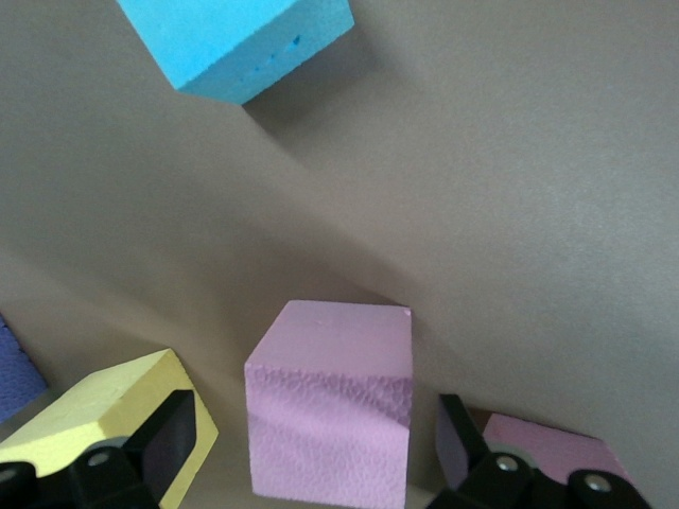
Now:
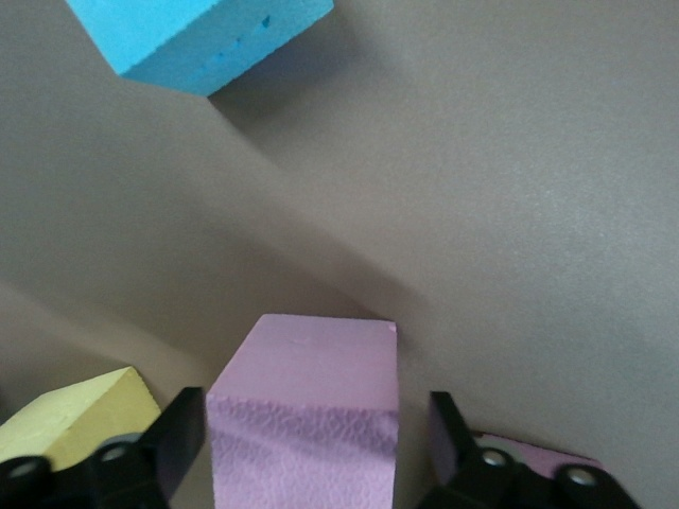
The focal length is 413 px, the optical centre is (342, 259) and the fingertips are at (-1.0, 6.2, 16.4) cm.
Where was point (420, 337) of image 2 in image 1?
[433, 322]
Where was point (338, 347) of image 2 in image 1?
[358, 327]
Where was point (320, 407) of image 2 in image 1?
[343, 375]
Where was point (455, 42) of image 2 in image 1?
[463, 54]
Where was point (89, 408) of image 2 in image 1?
[136, 383]
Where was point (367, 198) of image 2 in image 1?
[384, 194]
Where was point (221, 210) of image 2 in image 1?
[252, 206]
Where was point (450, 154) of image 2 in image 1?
[459, 153]
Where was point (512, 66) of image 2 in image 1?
[516, 74]
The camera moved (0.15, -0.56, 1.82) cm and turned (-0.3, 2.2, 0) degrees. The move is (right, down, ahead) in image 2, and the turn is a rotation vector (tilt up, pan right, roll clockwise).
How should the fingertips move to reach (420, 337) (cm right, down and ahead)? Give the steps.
In image 1: (433, 322)
Lens distortion: small
Corrected for the turn = (433, 322) rotated by (0.3, -2.2, 0) degrees = (416, 319)
Parallax in y = 319 − 337 = -18 px
Pixels from centre = 319 − 259 = 60 px
Depth = (focal length × move down − pixels from centre × move ahead) ÷ parallax = (413 × (-0.56) − 60 × 1.82) ÷ (-18) = (-231.28 − 109.2) ÷ (-18) = -340.48 ÷ (-18) = 18.9 cm
Right of the camera = (x − centre x) × depth ÷ focal length = (420 − 342) × 18.9 ÷ 413 = 3.6 cm
Down from the camera = (y − centre y) × depth ÷ focal length = (337 − 259) × 18.9 ÷ 413 = 3.6 cm
From the fingertips = (right, down, depth) − fingertips = (3.6, 3.6, 18.9) − (-1.0, 6.2, 16.4) = (4.6, -2.6, 2.5) cm
Is that point where the fingertips would close? no
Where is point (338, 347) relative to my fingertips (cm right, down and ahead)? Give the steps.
In image 1: (358, 327)
Lens distortion: small
Corrected for the turn = (358, 327) rotated by (0.3, -2.2, 0) degrees = (342, 325)
Parallax in y = 325 − 347 = -22 px
Pixels from centre = 325 − 259 = 66 px
Depth = (focal length × move down − pixels from centre × move ahead) ÷ parallax = (413 × (-0.56) − 66 × 1.82) ÷ (-22) = (-231.28 − 120.12) ÷ (-22) = -351.4 ÷ (-22) = 16.0 cm
Right of the camera = (x − centre x) × depth ÷ focal length = (338 − 342) × 16.0 ÷ 413 = -0.2 cm
Down from the camera = (y − centre y) × depth ÷ focal length = (347 − 259) × 16.0 ÷ 413 = 3.4 cm
From the fingertips = (right, down, depth) − fingertips = (-0.2, 3.4, 16.0) − (-1.0, 6.2, 16.4) = (0.8, -2.8, -0.4) cm
Is that point where the fingertips would close? no
